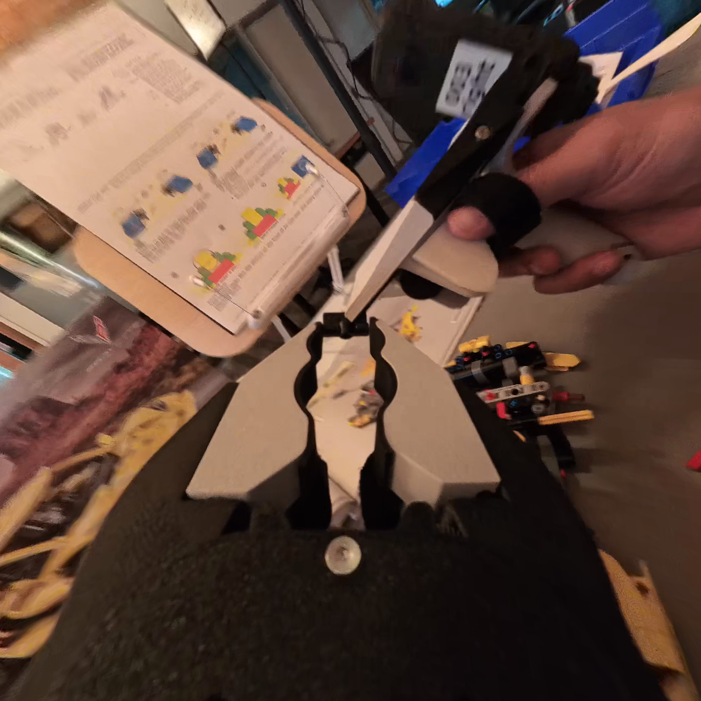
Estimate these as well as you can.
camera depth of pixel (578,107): 16.2 cm
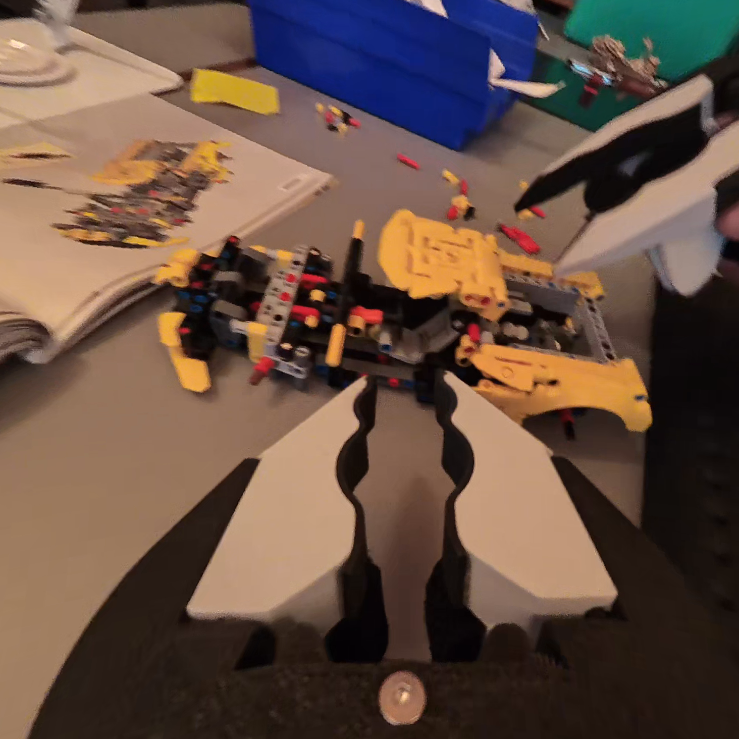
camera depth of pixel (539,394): 18.5 cm
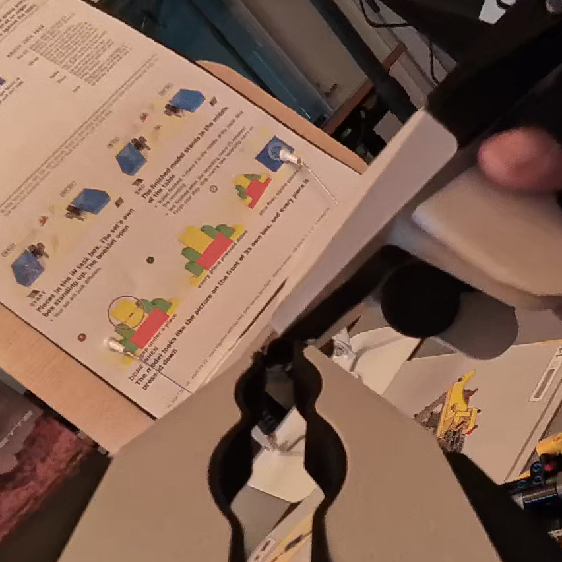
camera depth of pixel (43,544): 7.1 cm
